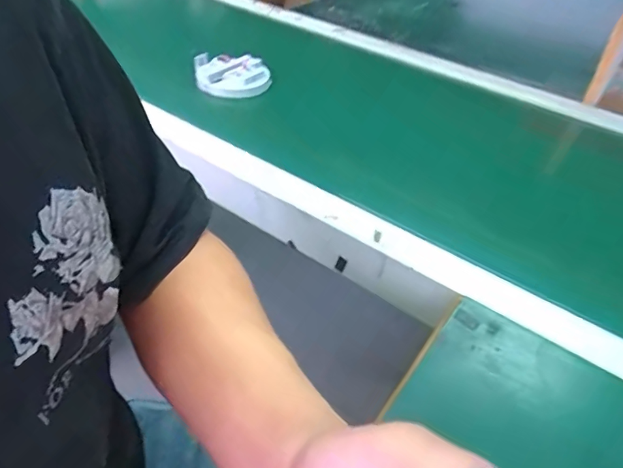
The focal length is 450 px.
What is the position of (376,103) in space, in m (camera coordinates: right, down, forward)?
(0.151, -0.304, 1.053)

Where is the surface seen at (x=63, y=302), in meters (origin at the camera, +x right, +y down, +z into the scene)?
(-0.111, 0.030, 0.202)

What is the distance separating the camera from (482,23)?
4.219 ft

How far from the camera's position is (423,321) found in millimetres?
420

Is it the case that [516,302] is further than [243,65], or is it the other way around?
[243,65]

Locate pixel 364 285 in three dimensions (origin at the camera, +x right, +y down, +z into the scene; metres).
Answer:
(0.053, 0.052, 0.453)

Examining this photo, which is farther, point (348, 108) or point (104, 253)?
point (348, 108)

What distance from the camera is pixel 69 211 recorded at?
20.1 centimetres

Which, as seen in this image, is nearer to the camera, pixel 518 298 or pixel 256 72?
pixel 518 298

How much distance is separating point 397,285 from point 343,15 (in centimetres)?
67.9

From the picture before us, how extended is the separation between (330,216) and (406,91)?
1.893 ft

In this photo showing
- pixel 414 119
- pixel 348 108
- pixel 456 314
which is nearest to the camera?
pixel 456 314

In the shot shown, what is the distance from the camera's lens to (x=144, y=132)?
0.27 m

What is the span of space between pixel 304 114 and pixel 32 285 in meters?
1.25

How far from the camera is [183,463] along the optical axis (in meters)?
0.40

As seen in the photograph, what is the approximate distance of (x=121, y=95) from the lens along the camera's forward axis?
0.865 feet

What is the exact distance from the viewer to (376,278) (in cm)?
43.5

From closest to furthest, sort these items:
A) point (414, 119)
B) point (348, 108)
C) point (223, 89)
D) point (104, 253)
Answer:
point (104, 253) < point (223, 89) < point (414, 119) < point (348, 108)

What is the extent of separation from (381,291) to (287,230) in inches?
4.61

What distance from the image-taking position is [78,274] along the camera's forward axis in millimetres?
208

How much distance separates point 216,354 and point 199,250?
3.09 inches

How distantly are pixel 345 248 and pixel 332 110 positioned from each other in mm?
872

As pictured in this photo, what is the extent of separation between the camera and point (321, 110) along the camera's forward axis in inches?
50.84
